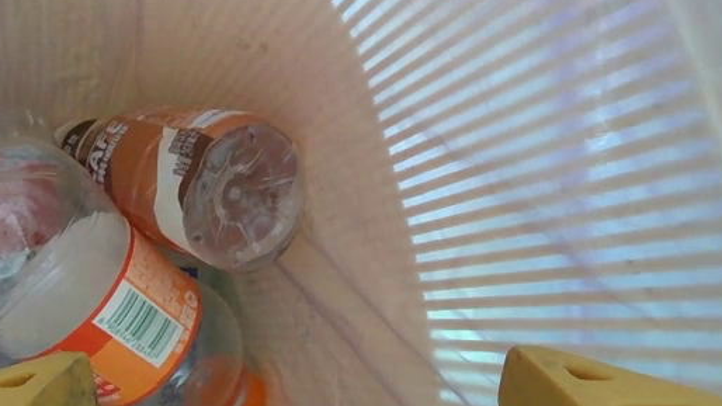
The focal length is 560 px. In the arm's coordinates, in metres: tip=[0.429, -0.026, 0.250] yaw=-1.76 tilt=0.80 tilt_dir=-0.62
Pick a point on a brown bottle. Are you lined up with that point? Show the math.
Brown bottle: at (194, 186)
Spot straight below the gripper: (177, 353)
Error right in the picture ≈ 0.000 m
Error up in the picture ≈ 0.054 m
Picture right, in the arm's axes = (cos(yaw), sin(yaw)) = (cos(-1.76), sin(-1.76)) = (-0.188, -0.982)
Picture up, in the arm's axes = (-sin(yaw), cos(yaw)) = (0.982, -0.188)
Move = error right × picture right + error up × picture up = 0.000 × (-0.188, -0.982) + 0.054 × (0.982, -0.188) = (0.053, -0.010) m
Target = tip + move = (0.429, -0.026) + (0.053, -0.010) = (0.482, -0.036) m
Distance to move = √(0.053² + (-0.010)²) = 0.054 m
Lined up (within 0.02 m)? 0.054 ≥ 0.02, so no
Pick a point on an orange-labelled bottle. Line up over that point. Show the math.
Orange-labelled bottle: at (96, 305)
Spot straight below the gripper: (177, 353)
Error right in the picture ≈ -0.029 m
Error up in the picture ≈ 0.016 m
Picture right, in the arm's axes = (cos(yaw), sin(yaw)) = (cos(-1.76), sin(-1.76)) = (-0.188, -0.982)
Picture up, in the arm's axes = (-sin(yaw), cos(yaw)) = (0.982, -0.188)
Move = error right × picture right + error up × picture up = -0.029 × (-0.188, -0.982) + 0.016 × (0.982, -0.188) = (0.021, 0.025) m
Target = tip + move = (0.429, -0.026) + (0.021, 0.025) = (0.450, -0.001) m
Distance to move = √(0.021² + 0.025²) = 0.033 m
Lined up to begin with (within 0.02 m)? 0.033 ≥ 0.02, so no
